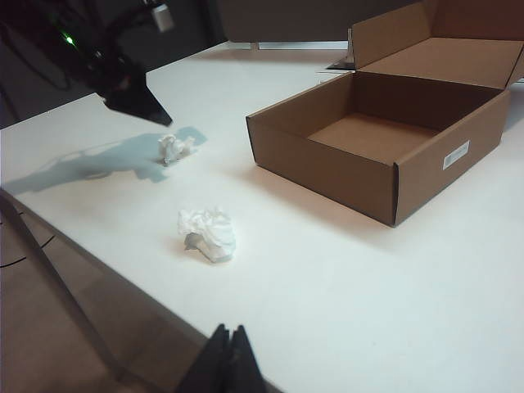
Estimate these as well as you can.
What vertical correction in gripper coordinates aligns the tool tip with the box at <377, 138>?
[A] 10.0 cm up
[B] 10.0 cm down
[B]

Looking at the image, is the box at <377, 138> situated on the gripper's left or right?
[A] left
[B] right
[B]

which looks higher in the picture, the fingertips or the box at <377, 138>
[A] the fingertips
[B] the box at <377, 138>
[B]

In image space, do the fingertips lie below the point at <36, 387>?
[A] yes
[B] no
[B]

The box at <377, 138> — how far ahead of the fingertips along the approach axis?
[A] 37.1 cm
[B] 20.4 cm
[A]

